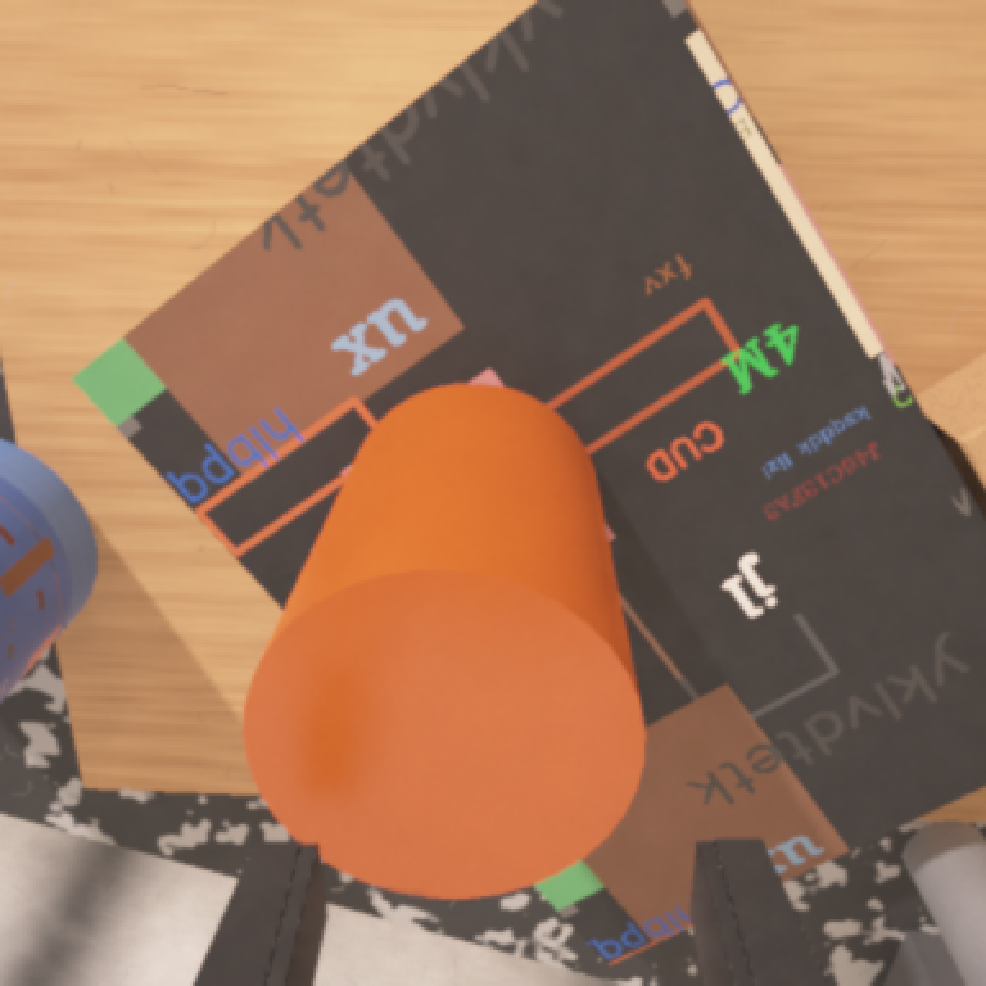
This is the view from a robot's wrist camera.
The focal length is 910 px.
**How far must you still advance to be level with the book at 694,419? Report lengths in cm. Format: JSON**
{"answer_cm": 9.3}

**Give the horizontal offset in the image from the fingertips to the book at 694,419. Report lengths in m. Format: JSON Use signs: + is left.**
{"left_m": -0.039}

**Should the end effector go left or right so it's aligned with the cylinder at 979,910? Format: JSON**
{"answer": "right"}

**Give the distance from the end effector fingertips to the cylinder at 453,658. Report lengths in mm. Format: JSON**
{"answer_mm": 29}

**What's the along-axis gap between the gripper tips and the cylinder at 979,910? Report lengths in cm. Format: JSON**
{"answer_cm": 8.3}

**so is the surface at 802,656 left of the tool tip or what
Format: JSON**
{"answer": false}

